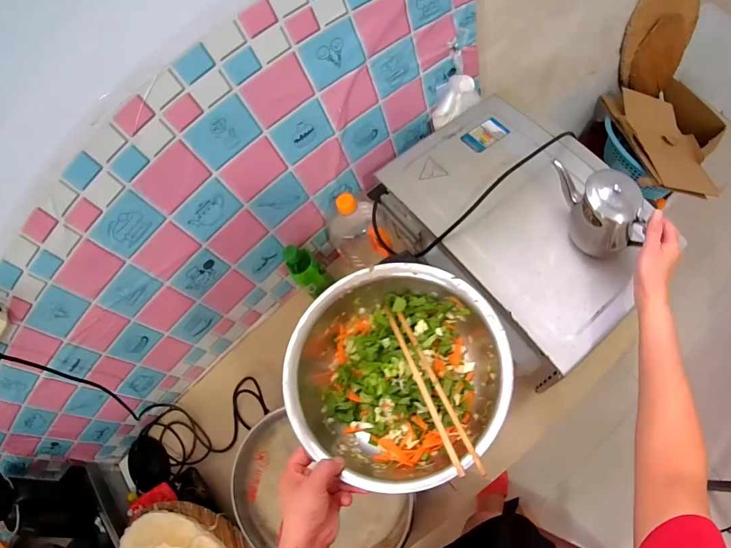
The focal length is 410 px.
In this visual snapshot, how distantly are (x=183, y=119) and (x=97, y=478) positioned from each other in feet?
2.827

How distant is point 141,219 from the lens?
548 millimetres

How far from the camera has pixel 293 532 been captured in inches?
13.97

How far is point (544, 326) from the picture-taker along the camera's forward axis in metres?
0.528

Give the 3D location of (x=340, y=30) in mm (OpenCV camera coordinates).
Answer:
(-47, -362, 536)

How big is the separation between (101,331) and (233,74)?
1.595ft

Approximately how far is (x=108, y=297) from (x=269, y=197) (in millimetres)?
332

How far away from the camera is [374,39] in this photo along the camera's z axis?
58.3cm

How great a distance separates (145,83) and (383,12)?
1.192ft

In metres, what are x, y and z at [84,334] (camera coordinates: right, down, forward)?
(-0.497, 0.092, 0.597)

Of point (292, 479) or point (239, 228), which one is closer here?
point (292, 479)

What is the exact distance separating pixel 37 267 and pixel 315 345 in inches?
17.07

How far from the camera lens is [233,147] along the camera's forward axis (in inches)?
22.85

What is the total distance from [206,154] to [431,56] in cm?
44.2

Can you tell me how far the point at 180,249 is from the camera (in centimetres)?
64.9

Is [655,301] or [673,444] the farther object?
[655,301]

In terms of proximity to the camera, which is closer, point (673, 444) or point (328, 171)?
point (673, 444)

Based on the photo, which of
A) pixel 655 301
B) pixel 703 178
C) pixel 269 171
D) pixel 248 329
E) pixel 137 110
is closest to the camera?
pixel 655 301

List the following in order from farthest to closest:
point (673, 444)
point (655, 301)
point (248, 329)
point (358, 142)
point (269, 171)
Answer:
point (248, 329)
point (358, 142)
point (269, 171)
point (655, 301)
point (673, 444)

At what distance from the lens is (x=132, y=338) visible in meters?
0.697

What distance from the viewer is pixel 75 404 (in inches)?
27.14

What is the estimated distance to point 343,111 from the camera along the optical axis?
663mm

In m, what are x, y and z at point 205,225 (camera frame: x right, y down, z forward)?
(-0.268, -0.083, 0.654)
